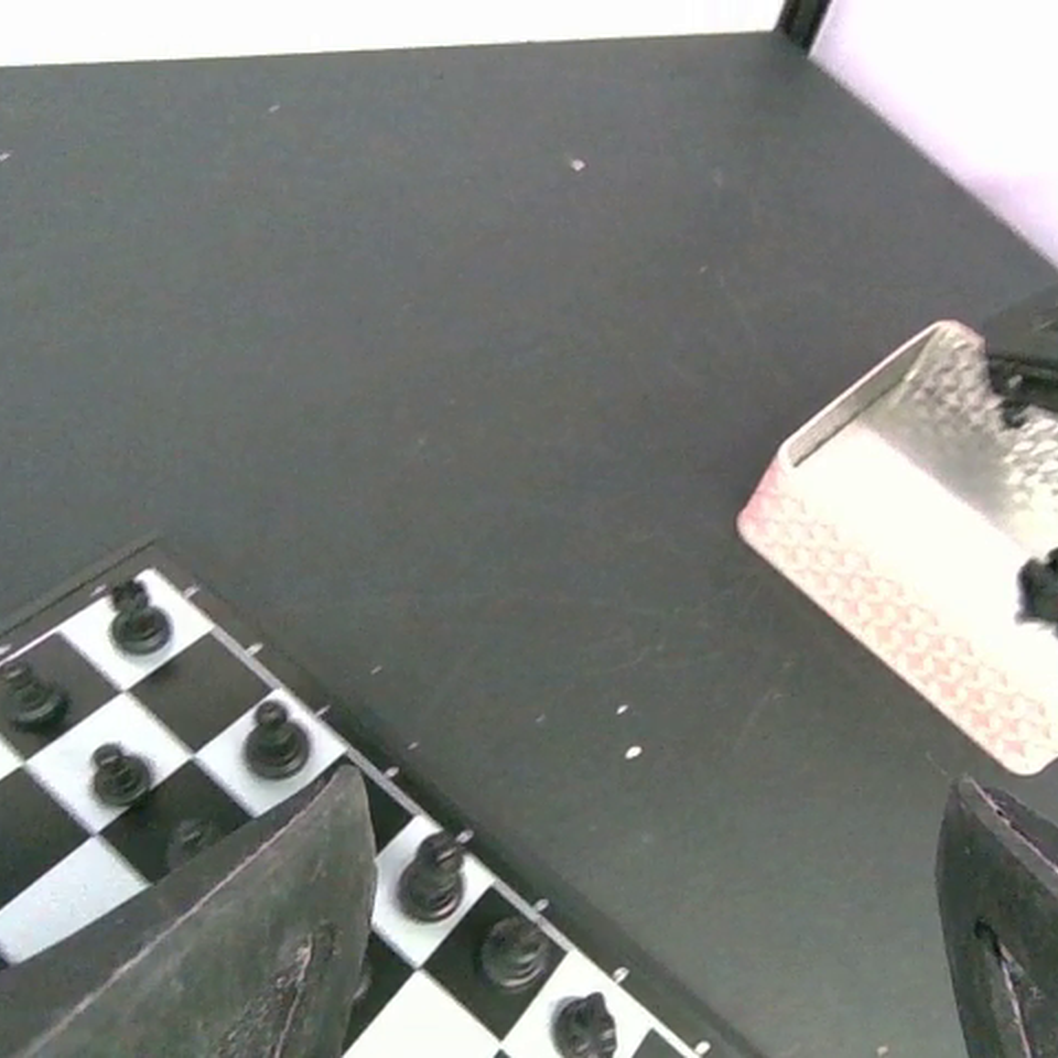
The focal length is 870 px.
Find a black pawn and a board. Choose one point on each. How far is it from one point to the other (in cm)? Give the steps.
Black pawn: at (276, 748), depth ~ 25.9 cm
Board: at (45, 858), depth ~ 23.6 cm
Gap across the image ~ 6.0 cm
Depth gap = 25.9 - 23.6 = 2.3 cm
Straight-line distance = sqrt(gap across the image**2 + depth gap**2) = sqrt(6.0**2 + 2.3**2) = 6.4 cm
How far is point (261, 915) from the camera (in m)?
0.07
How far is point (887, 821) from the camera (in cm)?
33.2
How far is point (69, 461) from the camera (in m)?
0.33
